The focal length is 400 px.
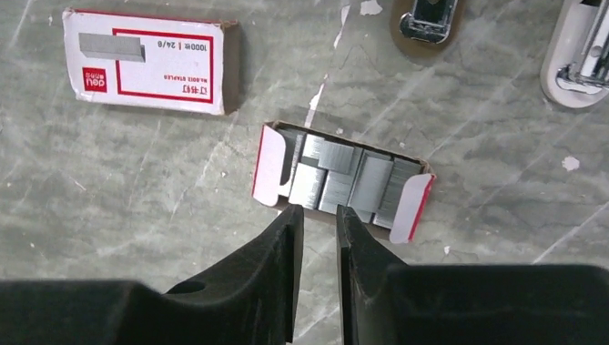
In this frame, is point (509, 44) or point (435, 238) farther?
point (435, 238)

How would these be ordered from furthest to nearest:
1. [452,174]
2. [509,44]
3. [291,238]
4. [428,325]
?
1. [452,174]
2. [509,44]
3. [291,238]
4. [428,325]

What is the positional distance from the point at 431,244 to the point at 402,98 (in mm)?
74

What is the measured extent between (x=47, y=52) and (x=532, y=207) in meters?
0.236

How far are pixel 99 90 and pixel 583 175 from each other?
21.7 cm

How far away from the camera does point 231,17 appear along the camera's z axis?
0.561ft

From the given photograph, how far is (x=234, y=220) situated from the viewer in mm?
204

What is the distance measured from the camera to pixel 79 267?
22.9 centimetres

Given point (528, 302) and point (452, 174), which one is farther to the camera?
point (452, 174)

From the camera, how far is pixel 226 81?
0.546 feet

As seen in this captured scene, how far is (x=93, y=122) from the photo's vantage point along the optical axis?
19.8cm

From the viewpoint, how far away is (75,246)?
225 millimetres

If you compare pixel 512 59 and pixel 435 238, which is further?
pixel 435 238

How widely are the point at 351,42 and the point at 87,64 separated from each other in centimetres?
11.2

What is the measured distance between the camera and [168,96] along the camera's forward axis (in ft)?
0.558

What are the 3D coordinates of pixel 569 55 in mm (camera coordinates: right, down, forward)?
(104, -46, 145)

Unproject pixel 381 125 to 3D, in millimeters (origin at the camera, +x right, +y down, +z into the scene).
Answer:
(35, -21, 176)

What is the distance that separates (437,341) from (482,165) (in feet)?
0.528

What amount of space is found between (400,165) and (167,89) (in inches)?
4.09

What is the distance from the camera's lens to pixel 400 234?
17.4cm

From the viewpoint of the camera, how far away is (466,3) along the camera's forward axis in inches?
6.05

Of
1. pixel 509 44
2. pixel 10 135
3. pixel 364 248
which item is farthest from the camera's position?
pixel 10 135

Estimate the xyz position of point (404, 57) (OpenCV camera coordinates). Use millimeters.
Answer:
(43, -49, 164)
